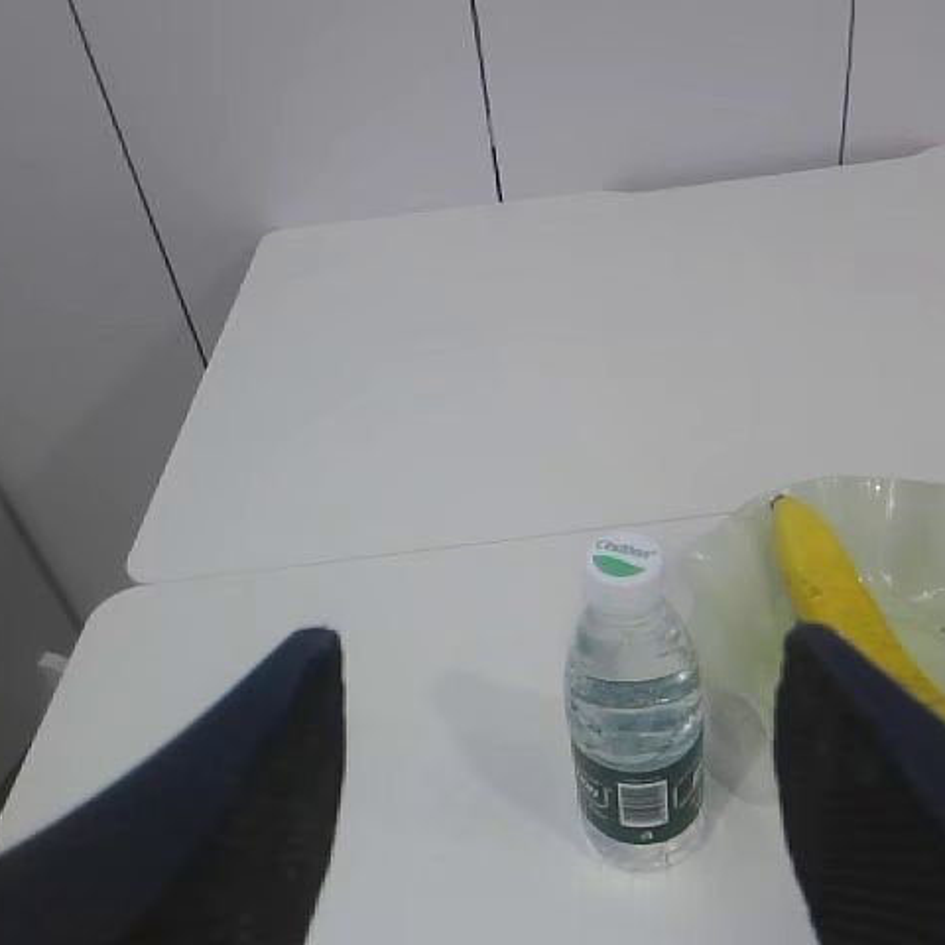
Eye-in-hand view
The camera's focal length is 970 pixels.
Nearer to the end effector: the bottle at (632, 688) or the banana at (829, 595)? Between the banana at (829, 595) and the bottle at (632, 688), the end effector is closest to the bottle.
Tell me which way, left or right, the TCP should go for the white cap at (625, 560). The white cap at (625, 560) is positioned to the gripper's right.
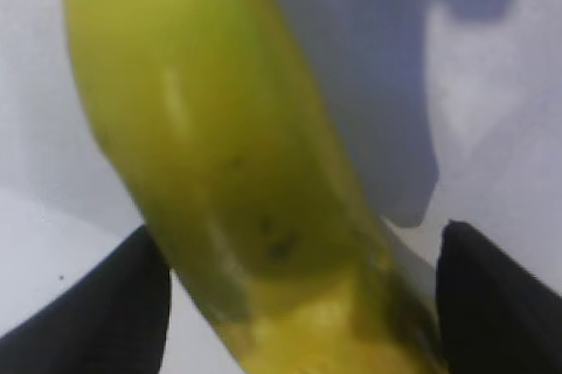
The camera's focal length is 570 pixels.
Tell me which way, left or right, the TCP should go for the yellow banana at (206, 115). The yellow banana at (206, 115) is positioned to the gripper's left.
